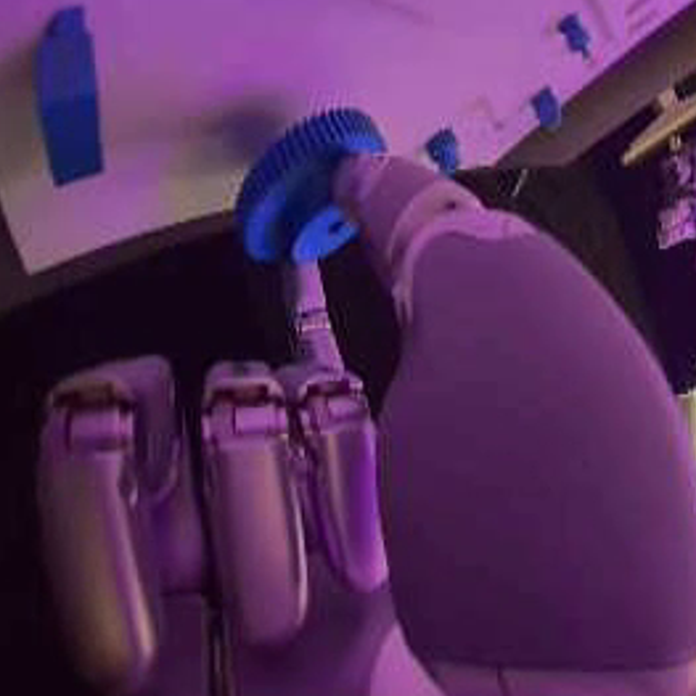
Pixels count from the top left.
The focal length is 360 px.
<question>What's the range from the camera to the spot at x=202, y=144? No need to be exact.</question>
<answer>About 5 inches.</answer>
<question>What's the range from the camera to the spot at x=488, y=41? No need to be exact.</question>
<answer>About 6 inches.</answer>
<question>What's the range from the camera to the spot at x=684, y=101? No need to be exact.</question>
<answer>About 34 inches.</answer>
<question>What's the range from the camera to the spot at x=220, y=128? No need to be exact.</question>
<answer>About 5 inches.</answer>
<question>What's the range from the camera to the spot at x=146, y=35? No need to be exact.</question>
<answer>About 3 inches.</answer>
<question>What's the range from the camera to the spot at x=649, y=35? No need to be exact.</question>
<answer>About 7 inches.</answer>
